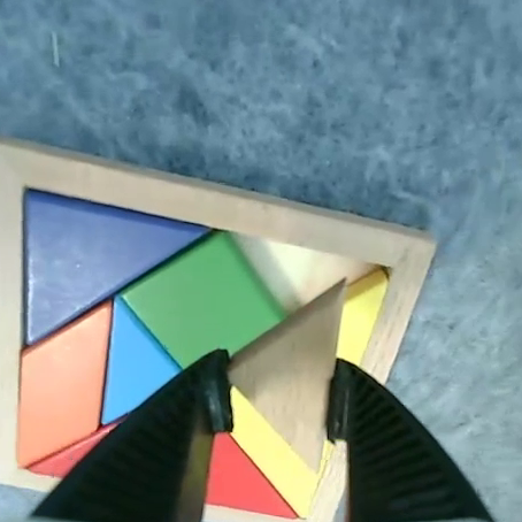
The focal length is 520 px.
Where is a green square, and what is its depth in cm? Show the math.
Position in the image: (200, 300)
Opposite edges: (157, 337), (253, 270)
Span in the image = sqrt((253 - 157)^2 + (337 - 270)^2) = 117 px
True span ≈ 3.5 cm
Distance = focal length * true span / span in the image = 520 * 3.5 / 117 = 15.6 cm
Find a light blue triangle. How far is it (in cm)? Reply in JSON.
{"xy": [136, 361], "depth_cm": 15.6}
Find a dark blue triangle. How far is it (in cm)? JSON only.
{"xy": [78, 258], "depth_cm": 14.3}
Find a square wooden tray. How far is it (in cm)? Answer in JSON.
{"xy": [5, 286], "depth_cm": 14.8}
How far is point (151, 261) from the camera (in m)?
0.143
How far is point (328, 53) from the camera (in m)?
0.129
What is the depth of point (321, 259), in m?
0.149
